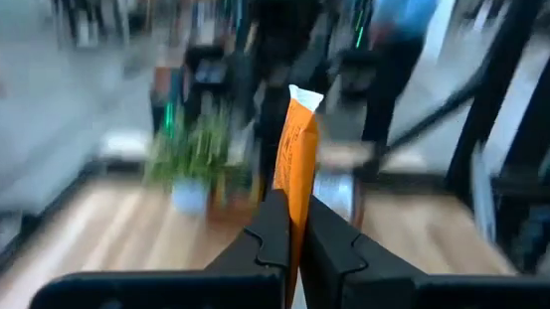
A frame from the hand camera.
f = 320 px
Which lies at the greater depth: point x=460, y=206 or point x=68, y=10? Reply in plain English. Answer: point x=68, y=10
In terms of distance from the camera, by what margin does point x=138, y=68 exceed point x=65, y=146? Reply in plain English. Answer: Looks like 5.3 feet.
What's the length of the vector from point x=138, y=68 to point x=67, y=12? Reply in plain English. Answer: That's roughly 5.0 feet.
